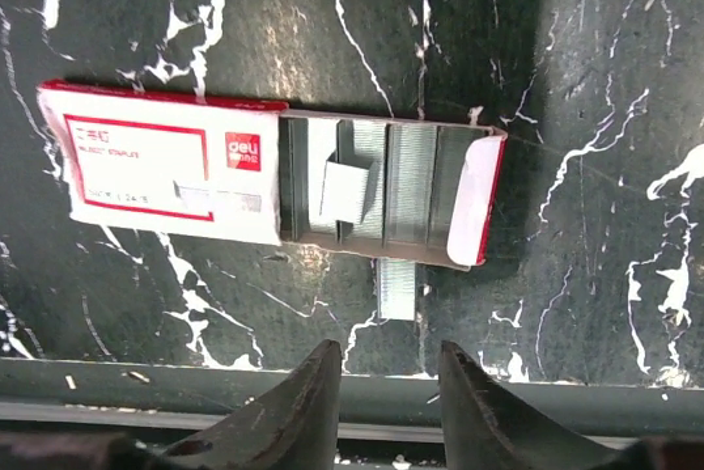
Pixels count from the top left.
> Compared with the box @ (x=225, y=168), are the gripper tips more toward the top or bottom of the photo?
The gripper tips are closer to the bottom edge than the box @ (x=225, y=168).
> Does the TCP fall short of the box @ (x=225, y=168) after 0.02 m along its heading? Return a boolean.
true
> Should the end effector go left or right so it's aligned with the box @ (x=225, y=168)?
The answer is left.
